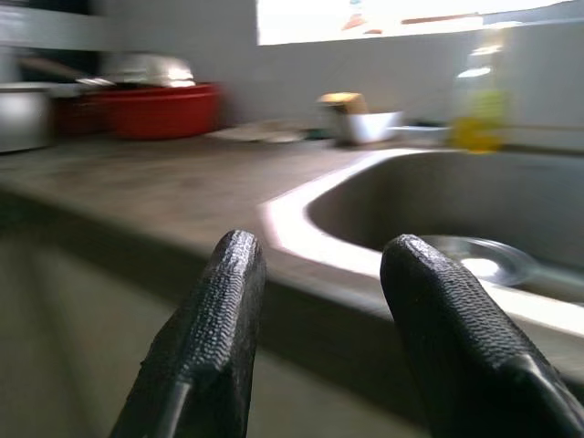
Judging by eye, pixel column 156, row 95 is 78.5 centimetres from the camera.
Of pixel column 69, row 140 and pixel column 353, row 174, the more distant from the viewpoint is pixel column 69, row 140.
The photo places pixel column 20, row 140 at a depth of 76.8 centimetres.
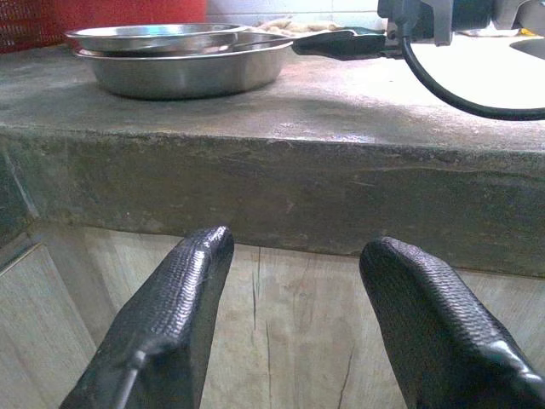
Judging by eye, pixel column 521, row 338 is 24.7 centimetres from the camera.
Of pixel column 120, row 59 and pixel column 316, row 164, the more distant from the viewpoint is pixel column 120, row 59.
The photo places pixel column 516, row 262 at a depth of 19.1 centimetres.
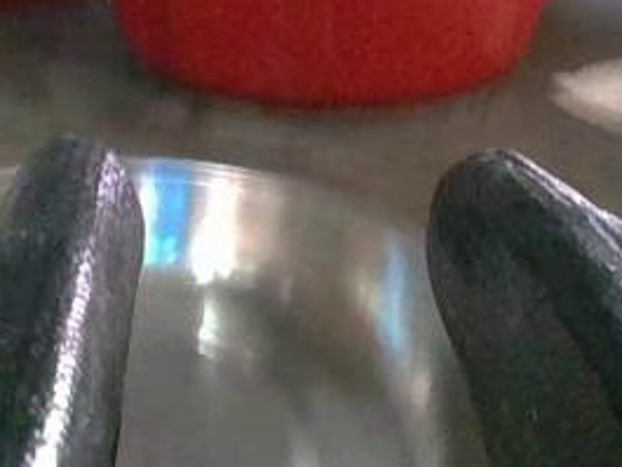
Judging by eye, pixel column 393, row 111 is 43.3 centimetres from the camera.
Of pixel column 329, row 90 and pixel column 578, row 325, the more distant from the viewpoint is pixel column 329, row 90.
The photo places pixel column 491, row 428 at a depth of 9.0 centimetres.
